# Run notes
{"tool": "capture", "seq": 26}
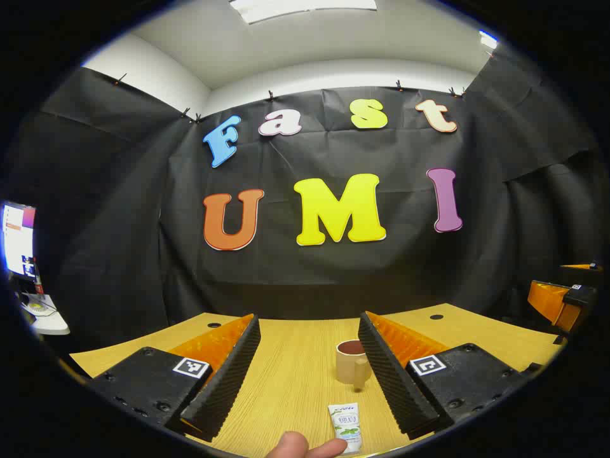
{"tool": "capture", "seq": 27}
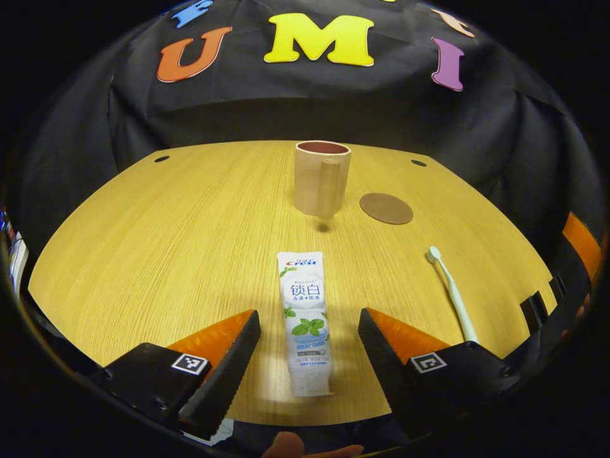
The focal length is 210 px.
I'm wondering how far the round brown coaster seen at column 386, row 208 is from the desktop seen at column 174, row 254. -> 338 millimetres
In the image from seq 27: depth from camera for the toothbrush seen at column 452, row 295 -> 179 millimetres
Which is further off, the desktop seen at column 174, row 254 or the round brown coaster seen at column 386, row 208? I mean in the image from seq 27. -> The round brown coaster
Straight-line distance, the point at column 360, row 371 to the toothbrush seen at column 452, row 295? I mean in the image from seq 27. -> 145 millimetres
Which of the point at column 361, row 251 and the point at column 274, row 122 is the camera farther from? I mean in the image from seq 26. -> The point at column 274, row 122
